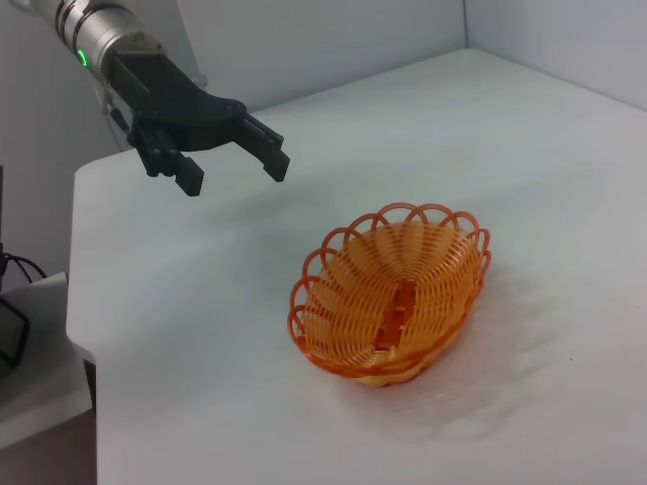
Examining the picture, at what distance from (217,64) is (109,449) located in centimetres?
60.2

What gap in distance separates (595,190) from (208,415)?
14.63 inches

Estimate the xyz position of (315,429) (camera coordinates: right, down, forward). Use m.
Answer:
(-0.009, 0.112, 0.371)

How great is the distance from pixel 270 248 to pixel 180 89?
17.0 cm

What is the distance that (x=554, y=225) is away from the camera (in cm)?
50.1

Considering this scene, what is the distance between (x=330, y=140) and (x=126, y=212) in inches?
9.98

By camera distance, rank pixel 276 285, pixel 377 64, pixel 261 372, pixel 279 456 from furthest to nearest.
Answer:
pixel 377 64, pixel 276 285, pixel 261 372, pixel 279 456

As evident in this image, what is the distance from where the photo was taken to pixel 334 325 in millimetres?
440

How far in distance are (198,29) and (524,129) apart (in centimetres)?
45.1

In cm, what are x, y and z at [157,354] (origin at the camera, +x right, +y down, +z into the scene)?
(-13.1, 8.3, 46.5)

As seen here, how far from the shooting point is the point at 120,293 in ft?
1.802

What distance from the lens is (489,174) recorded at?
0.597 meters

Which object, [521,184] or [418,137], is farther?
[418,137]

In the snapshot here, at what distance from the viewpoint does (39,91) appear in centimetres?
109.6

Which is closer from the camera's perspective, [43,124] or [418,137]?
[418,137]

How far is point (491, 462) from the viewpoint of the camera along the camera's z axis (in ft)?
1.080

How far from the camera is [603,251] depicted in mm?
461

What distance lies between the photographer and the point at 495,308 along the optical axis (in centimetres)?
43.1

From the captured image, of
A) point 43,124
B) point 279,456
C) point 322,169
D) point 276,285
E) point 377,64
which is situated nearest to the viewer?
point 279,456

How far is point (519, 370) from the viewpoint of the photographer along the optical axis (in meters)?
0.379

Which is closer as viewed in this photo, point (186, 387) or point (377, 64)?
point (186, 387)

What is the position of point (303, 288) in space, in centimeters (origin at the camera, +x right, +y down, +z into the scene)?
(-2.2, 3.6, 49.7)

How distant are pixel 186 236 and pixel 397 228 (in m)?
0.239
